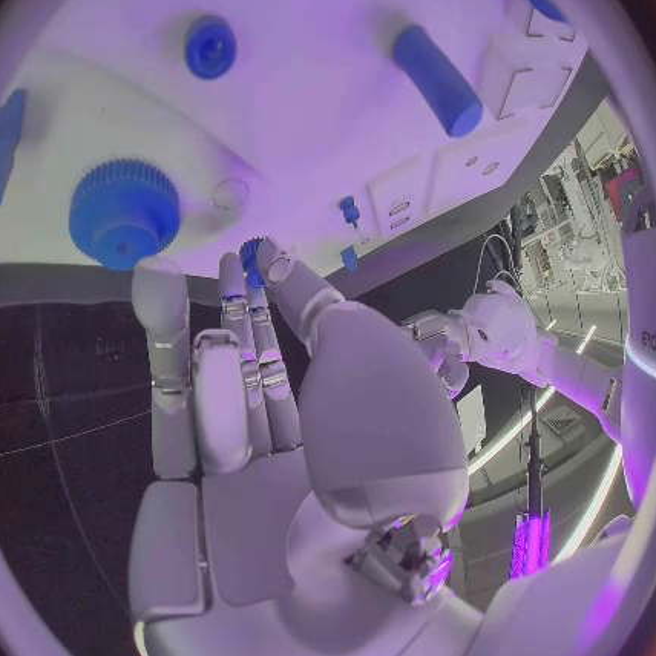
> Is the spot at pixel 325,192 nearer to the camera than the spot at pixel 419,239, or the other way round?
spot at pixel 325,192
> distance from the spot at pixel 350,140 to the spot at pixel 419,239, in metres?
0.321
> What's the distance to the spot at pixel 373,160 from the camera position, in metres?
0.129
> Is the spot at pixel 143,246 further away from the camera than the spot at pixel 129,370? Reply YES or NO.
NO
